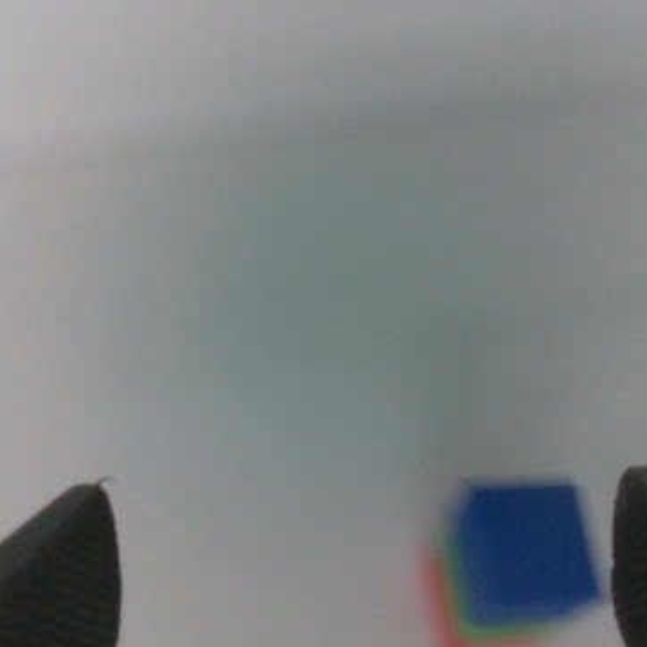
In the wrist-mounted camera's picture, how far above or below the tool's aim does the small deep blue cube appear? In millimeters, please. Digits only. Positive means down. +139
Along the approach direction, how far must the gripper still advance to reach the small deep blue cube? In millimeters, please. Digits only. 176
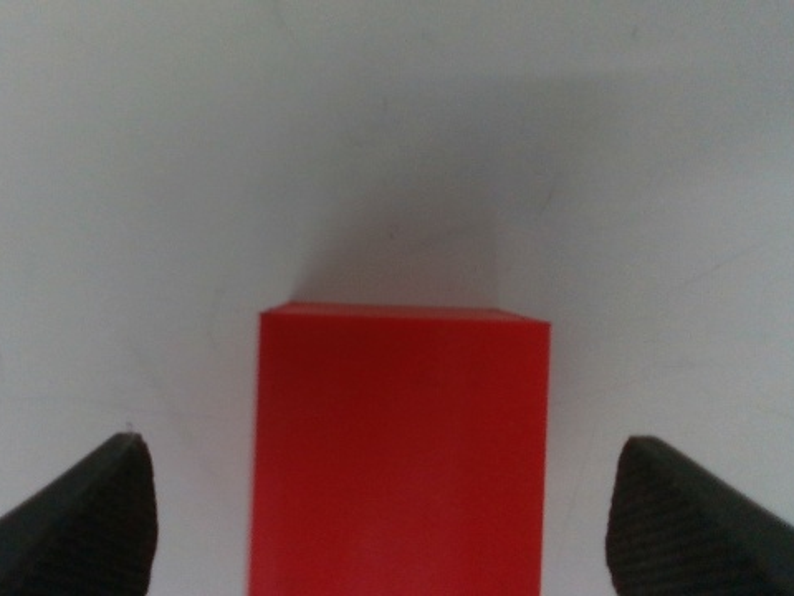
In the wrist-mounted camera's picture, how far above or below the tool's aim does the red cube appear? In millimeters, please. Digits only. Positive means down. -14
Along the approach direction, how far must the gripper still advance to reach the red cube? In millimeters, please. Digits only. 10
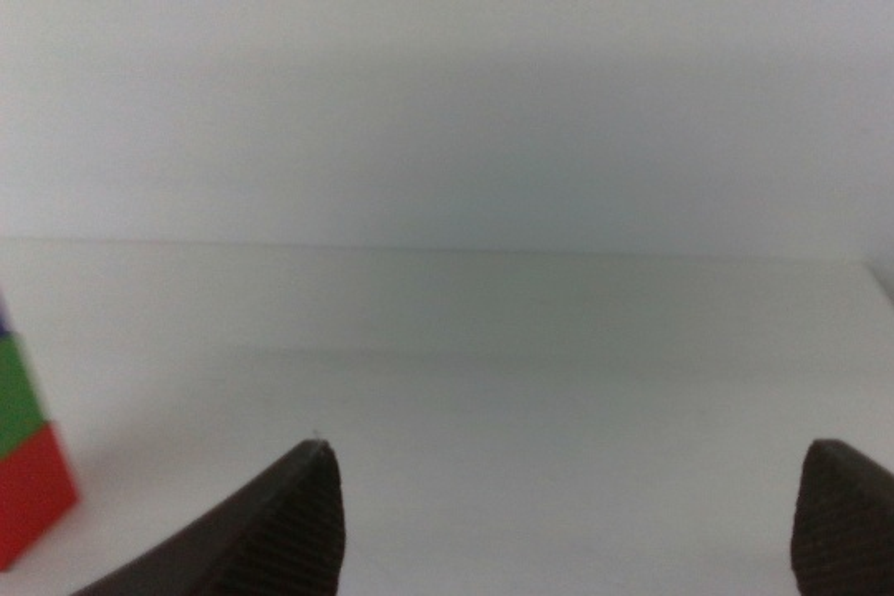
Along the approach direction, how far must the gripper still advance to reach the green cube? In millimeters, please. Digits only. 210
